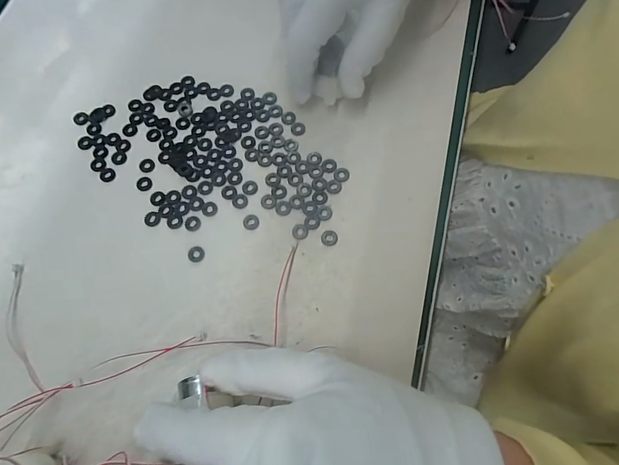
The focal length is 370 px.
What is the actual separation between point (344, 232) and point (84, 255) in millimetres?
174

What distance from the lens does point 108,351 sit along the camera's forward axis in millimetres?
220

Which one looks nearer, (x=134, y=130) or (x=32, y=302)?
(x=32, y=302)

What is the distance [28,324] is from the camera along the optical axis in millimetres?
224

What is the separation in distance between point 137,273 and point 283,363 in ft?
0.393

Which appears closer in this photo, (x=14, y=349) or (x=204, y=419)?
(x=204, y=419)

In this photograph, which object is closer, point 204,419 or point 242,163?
point 204,419

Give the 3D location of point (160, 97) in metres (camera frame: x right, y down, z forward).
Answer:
(-0.115, -0.104, 0.278)

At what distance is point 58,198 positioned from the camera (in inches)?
9.95

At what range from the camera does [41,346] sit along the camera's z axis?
0.220 metres

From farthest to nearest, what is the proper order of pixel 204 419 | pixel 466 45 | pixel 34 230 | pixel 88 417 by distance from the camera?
pixel 466 45, pixel 34 230, pixel 88 417, pixel 204 419

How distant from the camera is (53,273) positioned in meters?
0.235

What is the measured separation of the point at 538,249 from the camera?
0.792 feet

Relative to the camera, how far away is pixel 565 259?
8.58 inches

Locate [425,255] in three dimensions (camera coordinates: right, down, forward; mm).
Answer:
(74, 15, 236)

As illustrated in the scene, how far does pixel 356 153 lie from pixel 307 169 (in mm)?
36

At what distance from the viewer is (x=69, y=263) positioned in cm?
23.8

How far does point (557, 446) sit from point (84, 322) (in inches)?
10.49

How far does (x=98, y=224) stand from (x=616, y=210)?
309 mm

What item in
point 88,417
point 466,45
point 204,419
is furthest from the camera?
point 466,45

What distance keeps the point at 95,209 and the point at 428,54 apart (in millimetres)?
278

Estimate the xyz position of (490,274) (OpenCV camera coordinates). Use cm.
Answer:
(14.1, 3.2, 29.0)

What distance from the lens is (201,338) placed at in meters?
0.220
